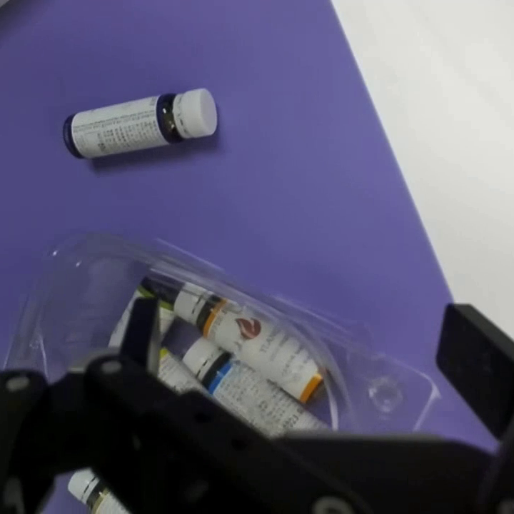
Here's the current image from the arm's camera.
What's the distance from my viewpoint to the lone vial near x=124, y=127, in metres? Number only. 0.254
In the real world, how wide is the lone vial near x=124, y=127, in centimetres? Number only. 2.4
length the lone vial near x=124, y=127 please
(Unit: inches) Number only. 3.1
